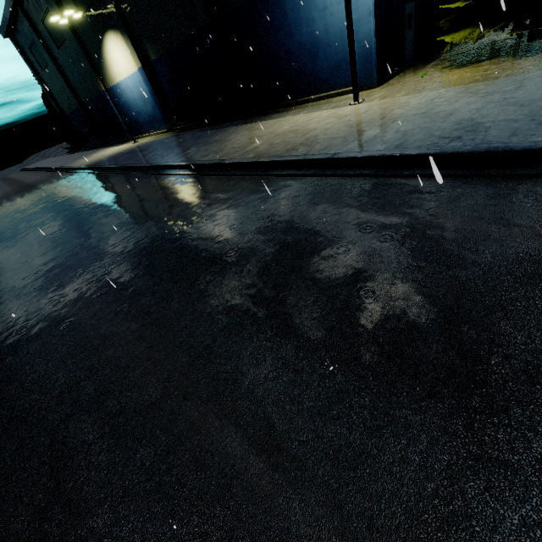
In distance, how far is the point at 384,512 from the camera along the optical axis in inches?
67.9

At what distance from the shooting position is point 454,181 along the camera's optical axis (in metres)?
4.57

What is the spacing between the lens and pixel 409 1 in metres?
14.1

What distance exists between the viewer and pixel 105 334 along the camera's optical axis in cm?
404

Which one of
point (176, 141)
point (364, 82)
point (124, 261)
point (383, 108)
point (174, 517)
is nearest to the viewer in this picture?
point (174, 517)

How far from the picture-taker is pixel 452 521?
1.61 meters

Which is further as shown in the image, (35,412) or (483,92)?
(483,92)

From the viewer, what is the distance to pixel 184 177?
10.4m

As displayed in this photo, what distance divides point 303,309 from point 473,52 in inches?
662

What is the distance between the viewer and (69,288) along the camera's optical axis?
5.63 metres

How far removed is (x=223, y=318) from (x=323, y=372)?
5.05 ft

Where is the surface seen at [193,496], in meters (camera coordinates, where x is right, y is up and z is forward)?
(-0.60, -1.74, 2.09)

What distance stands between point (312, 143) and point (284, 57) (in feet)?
36.5

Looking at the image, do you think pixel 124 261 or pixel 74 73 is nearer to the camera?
pixel 124 261

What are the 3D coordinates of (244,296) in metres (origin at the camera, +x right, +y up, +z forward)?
(-0.37, -0.36, 3.79)

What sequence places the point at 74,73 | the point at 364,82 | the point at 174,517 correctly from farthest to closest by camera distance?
the point at 74,73 → the point at 364,82 → the point at 174,517

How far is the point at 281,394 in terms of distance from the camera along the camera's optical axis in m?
2.53

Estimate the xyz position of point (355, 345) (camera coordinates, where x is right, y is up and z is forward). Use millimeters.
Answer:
(841, -748, 2703)

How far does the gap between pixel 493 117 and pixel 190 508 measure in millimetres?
7969

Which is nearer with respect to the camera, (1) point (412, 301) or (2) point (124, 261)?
(1) point (412, 301)

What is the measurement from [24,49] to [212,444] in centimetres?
5800

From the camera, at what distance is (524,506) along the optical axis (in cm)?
158

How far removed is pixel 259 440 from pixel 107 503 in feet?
4.39
